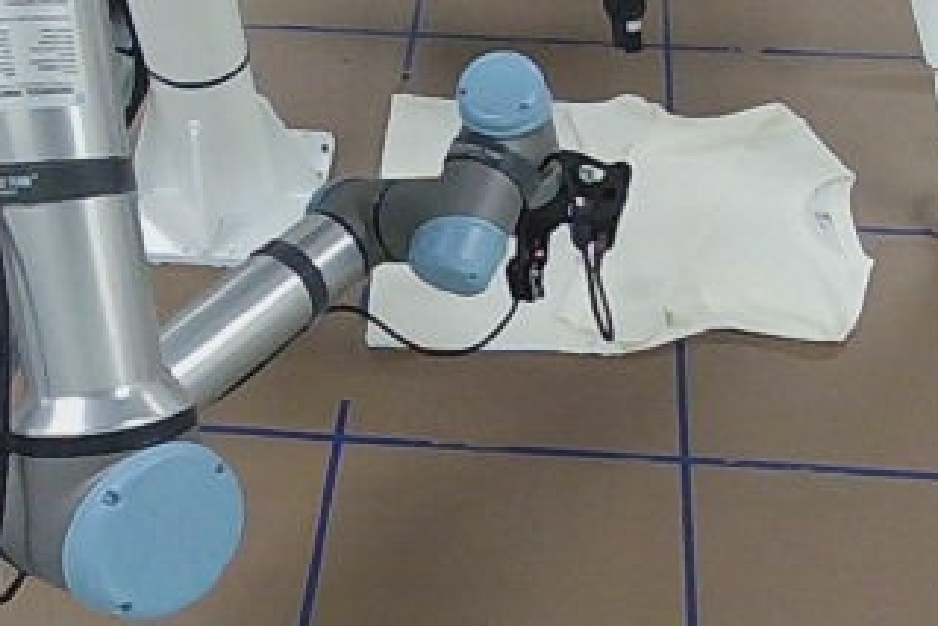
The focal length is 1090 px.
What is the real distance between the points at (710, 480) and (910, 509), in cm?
22.0
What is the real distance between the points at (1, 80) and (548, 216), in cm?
53.7
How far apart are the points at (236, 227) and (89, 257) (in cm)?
82.2
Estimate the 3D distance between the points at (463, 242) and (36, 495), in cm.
38.6
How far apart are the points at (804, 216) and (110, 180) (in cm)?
107.1
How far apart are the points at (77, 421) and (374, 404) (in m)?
0.645
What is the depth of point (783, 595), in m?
1.141
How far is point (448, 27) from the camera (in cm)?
172.4
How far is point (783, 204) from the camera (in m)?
1.490
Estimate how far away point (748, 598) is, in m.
1.135
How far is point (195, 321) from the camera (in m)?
0.877
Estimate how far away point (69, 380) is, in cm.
65.4
